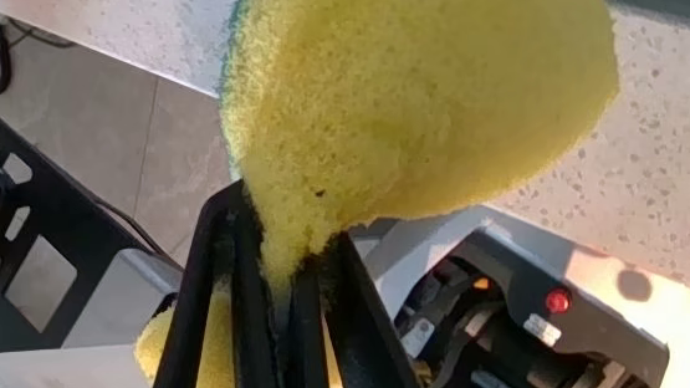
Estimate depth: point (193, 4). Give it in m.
About 0.471 meters.
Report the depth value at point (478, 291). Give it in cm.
About 111.5 centimeters.
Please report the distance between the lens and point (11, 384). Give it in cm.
About 29.3 centimeters.
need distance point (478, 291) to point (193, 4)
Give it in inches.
About 29.0 inches.
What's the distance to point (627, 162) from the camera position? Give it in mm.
About 365 millimeters.
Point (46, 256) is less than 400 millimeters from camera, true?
Nope.
